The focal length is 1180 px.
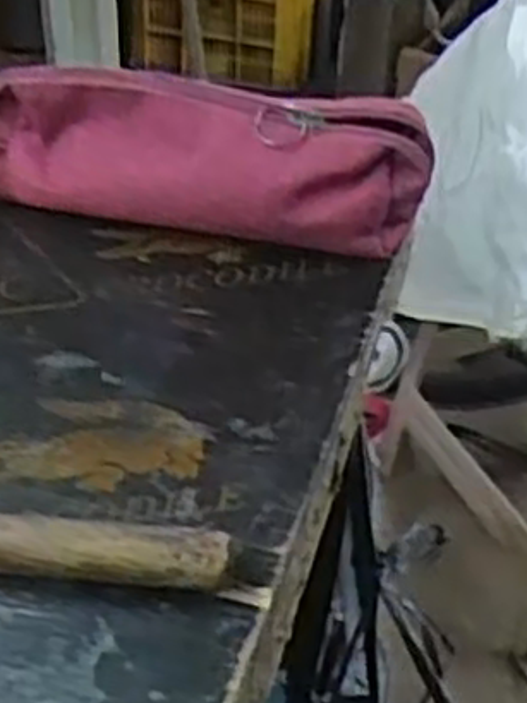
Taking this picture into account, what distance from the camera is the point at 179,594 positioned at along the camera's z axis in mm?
428

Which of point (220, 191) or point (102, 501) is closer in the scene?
point (102, 501)

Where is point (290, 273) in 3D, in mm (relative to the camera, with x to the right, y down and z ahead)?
(13, -38, 589)

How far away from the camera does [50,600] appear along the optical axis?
1.404 feet

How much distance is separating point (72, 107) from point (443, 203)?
55.4 cm

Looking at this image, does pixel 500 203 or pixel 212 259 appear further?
pixel 500 203

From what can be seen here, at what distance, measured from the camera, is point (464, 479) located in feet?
4.360

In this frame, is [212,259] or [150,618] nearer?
[150,618]

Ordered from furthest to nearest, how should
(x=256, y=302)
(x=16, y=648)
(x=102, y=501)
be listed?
(x=256, y=302), (x=102, y=501), (x=16, y=648)

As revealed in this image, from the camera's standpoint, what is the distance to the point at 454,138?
41.92 inches

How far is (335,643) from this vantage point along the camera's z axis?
0.907m

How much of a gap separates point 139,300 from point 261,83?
1746 mm

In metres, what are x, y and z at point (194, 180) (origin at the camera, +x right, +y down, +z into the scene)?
(-0.034, -0.082, 0.580)

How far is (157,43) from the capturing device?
230.6 cm

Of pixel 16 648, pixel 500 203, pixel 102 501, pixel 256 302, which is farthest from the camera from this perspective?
pixel 500 203

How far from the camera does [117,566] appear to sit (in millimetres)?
420

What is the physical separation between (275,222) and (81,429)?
15.2 cm

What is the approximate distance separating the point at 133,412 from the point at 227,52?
180.4 centimetres

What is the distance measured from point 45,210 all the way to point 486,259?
1.855ft

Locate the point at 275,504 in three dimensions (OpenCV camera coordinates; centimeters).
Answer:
(0.5, 6.1, 46.7)

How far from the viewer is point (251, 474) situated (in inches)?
18.96

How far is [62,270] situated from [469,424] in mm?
1067

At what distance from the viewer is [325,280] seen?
585 millimetres
